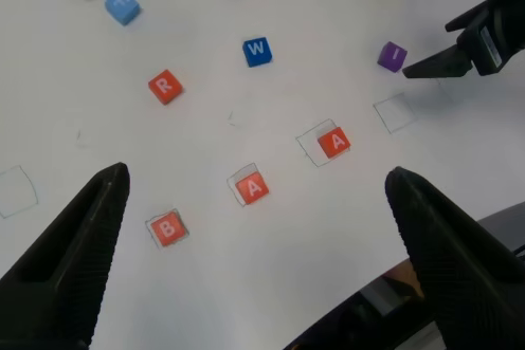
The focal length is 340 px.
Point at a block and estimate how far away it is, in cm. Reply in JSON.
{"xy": [165, 86], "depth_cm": 41.1}
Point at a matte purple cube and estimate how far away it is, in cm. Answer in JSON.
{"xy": [394, 54], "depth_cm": 46.4}
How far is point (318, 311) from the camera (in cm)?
41.8
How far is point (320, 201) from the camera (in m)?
0.437
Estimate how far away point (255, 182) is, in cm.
41.3
